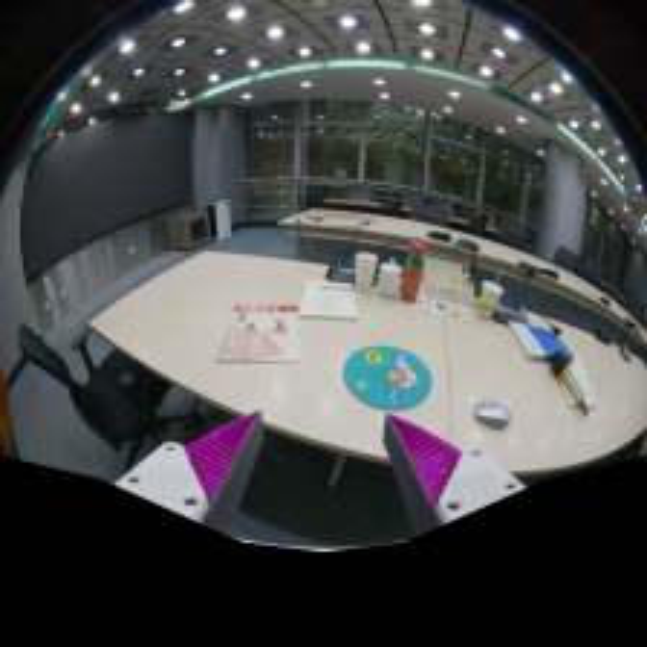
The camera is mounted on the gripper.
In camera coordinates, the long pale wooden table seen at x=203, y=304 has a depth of 84 cm.
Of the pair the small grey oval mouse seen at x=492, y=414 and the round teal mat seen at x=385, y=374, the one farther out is the round teal mat.
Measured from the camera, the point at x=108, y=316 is 75 cm away.
